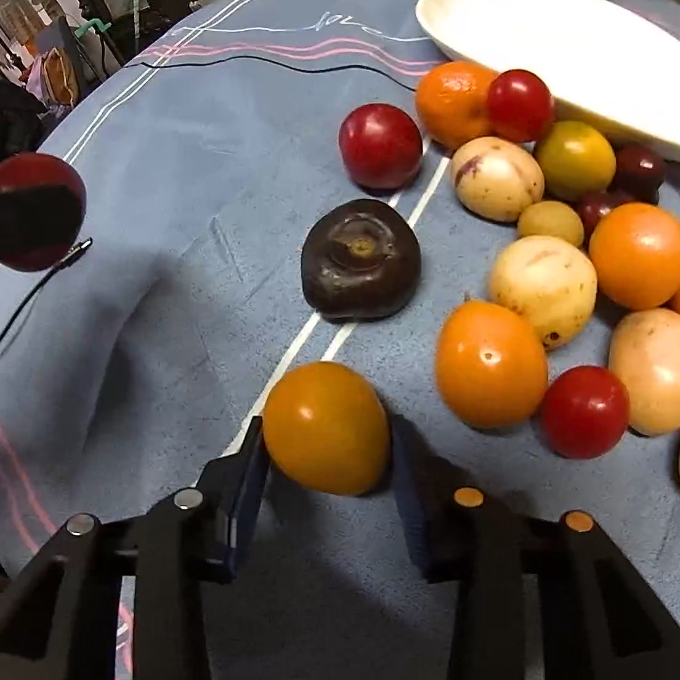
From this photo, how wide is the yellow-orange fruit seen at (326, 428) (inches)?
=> Approximately 1.4 in.
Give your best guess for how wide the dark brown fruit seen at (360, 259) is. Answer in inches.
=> Looks like 1.7 in.
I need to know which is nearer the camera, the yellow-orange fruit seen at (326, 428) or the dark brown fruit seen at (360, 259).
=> The yellow-orange fruit is closer to the camera.
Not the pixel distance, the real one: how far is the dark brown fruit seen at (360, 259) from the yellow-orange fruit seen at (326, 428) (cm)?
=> About 6.1 cm.
